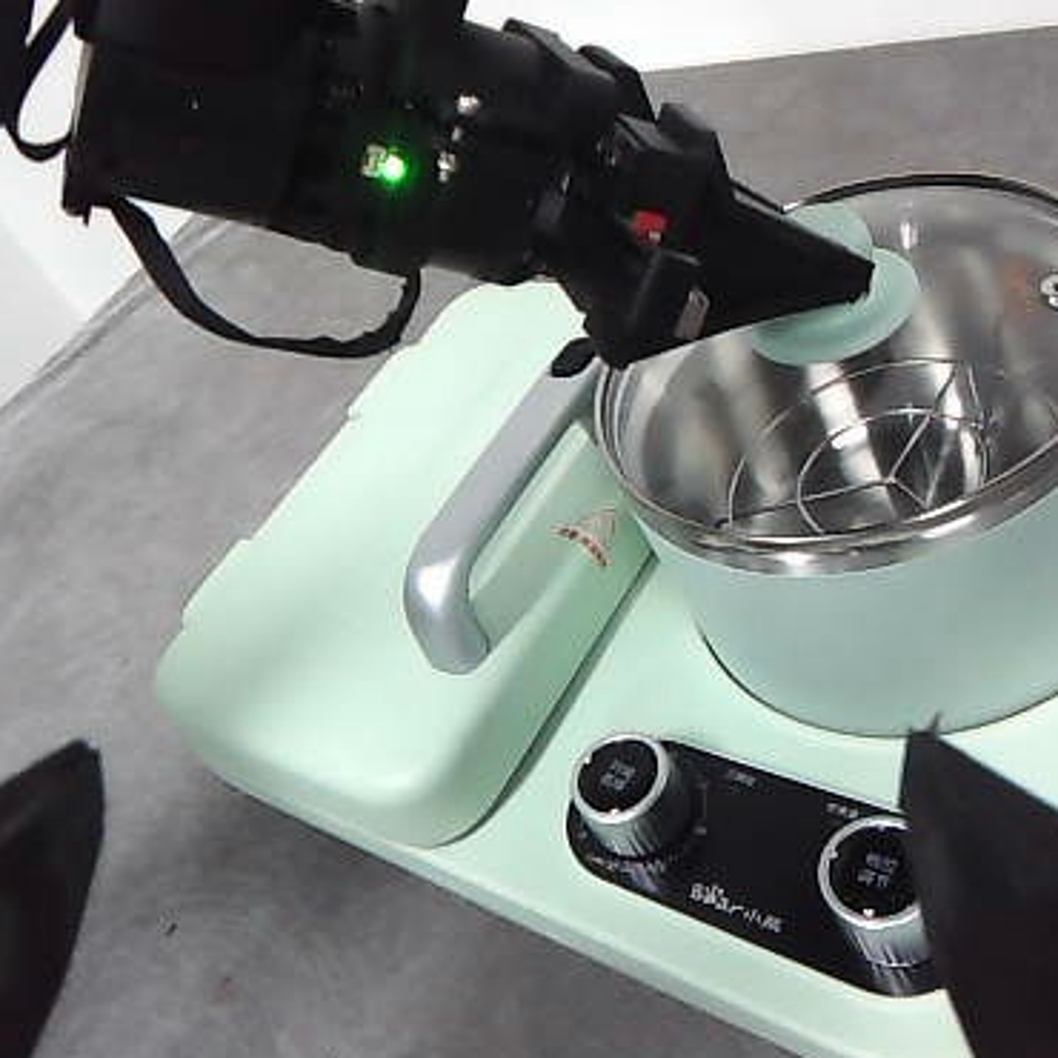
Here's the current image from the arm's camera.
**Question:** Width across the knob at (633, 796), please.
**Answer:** 3.2 centimetres

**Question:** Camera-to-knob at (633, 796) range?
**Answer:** 39.2 centimetres

